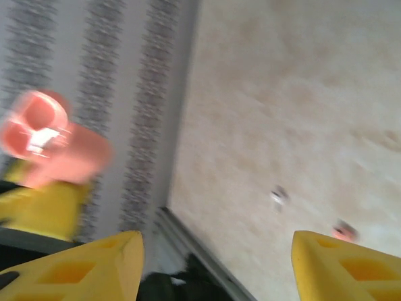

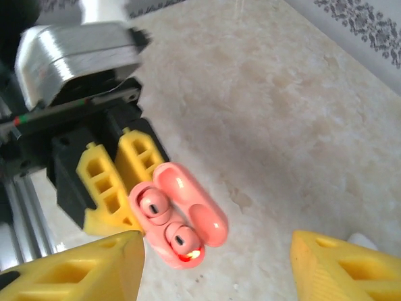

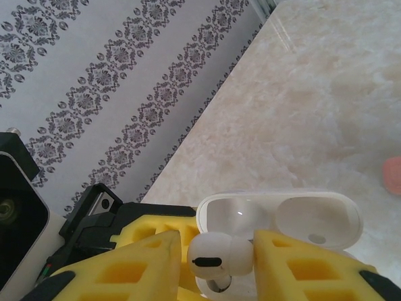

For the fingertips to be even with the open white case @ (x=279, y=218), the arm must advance 0.6 cm.
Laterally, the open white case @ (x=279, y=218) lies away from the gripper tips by 2.3 cm right.
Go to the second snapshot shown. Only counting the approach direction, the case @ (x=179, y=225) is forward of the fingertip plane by 5.2 cm.
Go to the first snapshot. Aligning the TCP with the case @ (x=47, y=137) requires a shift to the left.
